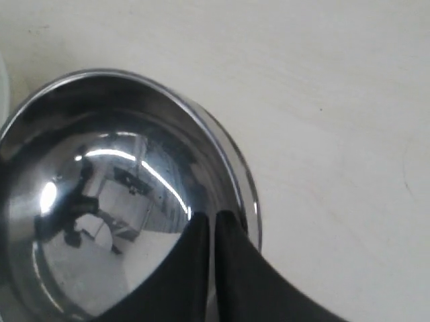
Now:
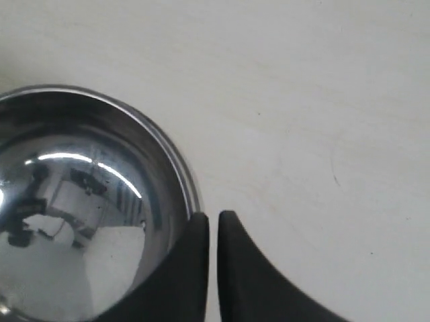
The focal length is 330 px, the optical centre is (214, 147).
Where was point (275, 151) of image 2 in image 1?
[338, 151]
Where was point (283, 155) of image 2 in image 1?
[346, 156]
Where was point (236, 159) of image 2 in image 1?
[292, 159]
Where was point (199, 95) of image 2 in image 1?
[255, 88]
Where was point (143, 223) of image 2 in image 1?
hidden
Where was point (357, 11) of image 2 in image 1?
out of view
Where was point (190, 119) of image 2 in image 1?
[244, 113]
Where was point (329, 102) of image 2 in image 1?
[403, 99]
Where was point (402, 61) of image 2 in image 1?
out of view
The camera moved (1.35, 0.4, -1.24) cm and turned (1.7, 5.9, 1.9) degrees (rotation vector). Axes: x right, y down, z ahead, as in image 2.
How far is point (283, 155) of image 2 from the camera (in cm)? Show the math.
Match in image 1: (346, 156)
Lens distortion: small
Corrected for the turn = (346, 156) rotated by (-1.7, -5.9, -1.9) degrees = (309, 162)
Disparity in x = 309 - 283 = 26 px
Pixels from centre = 309 - 214 = 95 px
Depth = (focal length × move right - pixels from centre × move ahead) / disparity = (330 × 1.35 - 95 × (-1.24)) / 26 = (445.5 - (-117.8)) / 26 = 563.3 / 26 = 21.7 cm
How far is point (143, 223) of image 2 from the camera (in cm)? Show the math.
Match in image 1: hidden, so can't triangulate
Depth by eye ≈ 21.9 cm
